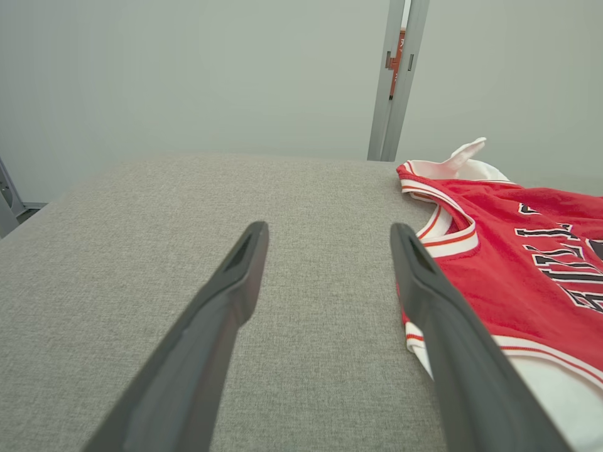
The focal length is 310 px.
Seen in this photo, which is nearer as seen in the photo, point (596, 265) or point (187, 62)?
point (596, 265)

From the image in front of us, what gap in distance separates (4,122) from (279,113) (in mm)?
667

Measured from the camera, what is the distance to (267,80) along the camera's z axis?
69.0 centimetres

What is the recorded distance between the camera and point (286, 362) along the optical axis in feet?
0.65

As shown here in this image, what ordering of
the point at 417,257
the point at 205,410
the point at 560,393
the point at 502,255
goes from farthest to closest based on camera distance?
1. the point at 502,255
2. the point at 560,393
3. the point at 417,257
4. the point at 205,410

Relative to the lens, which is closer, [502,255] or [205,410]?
[205,410]

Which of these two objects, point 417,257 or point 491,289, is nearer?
point 417,257

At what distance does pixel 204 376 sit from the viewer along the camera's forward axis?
66 millimetres

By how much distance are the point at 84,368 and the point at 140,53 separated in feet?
2.26

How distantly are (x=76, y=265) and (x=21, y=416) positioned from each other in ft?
0.40

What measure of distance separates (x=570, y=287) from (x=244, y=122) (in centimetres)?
69.0

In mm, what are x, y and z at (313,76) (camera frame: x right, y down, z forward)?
(28, -340, 683)

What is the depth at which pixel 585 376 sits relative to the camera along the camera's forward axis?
0.554 ft

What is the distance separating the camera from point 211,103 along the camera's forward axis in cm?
72.0

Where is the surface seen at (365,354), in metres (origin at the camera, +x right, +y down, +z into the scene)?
(0.043, 0.085, 0.203)

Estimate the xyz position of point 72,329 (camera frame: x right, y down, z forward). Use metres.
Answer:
(-0.156, 0.071, 0.215)

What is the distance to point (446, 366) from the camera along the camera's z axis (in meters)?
0.06

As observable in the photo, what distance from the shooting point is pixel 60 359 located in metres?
0.20

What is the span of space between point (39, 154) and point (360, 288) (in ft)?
3.04

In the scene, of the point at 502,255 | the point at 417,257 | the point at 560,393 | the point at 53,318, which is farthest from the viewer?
the point at 502,255

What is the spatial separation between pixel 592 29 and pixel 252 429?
975 millimetres

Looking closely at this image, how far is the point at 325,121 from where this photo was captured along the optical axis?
74.1 centimetres

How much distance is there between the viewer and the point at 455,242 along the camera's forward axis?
252mm
